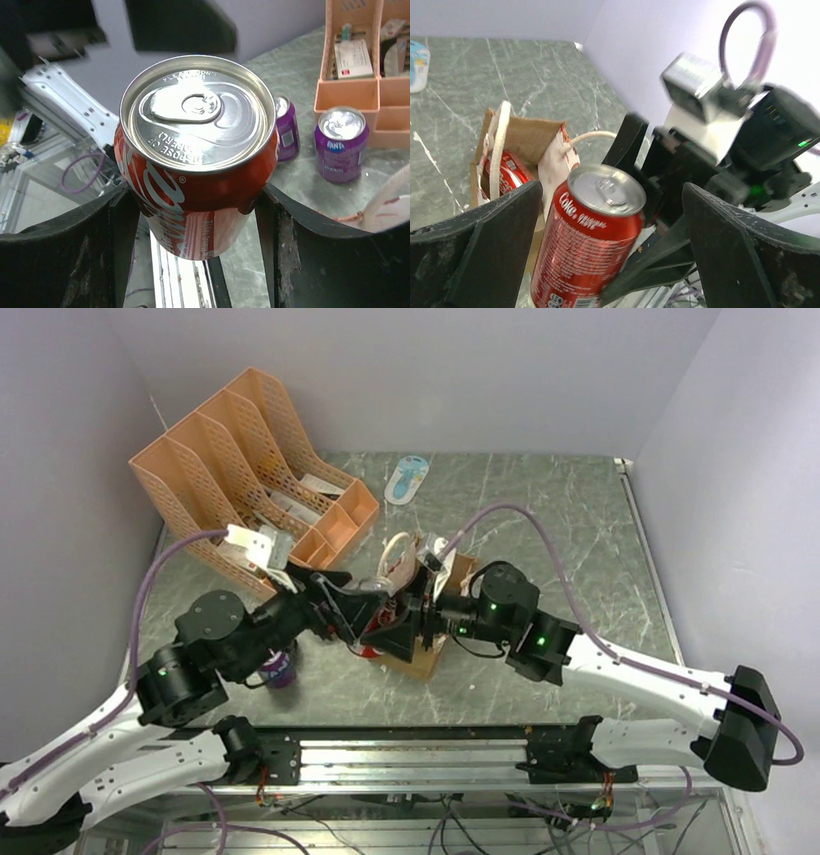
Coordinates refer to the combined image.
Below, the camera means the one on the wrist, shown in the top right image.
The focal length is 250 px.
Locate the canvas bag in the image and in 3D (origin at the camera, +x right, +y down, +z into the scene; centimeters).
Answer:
[532, 137], at (-15.1, -3.3, 45.9)

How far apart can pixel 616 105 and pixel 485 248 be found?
79.9cm

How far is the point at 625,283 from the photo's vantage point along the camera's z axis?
17.3 cm

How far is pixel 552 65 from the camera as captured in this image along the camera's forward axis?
0.793 meters

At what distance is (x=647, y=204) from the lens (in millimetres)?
232

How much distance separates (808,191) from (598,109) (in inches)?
22.29

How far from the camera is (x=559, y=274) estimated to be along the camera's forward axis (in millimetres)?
162

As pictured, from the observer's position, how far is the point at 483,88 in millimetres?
600

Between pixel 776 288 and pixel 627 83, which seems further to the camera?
pixel 627 83

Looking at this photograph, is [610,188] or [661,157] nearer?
[610,188]

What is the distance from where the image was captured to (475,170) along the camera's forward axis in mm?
475

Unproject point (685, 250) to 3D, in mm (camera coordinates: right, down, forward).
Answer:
(56, 74, 196)

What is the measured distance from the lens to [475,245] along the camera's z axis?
0.075m

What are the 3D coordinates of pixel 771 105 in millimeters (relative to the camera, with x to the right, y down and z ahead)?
(133, -42, 210)

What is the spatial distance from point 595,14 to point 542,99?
43.3 centimetres

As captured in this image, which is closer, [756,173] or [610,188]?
[610,188]

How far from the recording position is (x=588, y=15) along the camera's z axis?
883 mm

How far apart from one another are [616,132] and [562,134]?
33.7cm
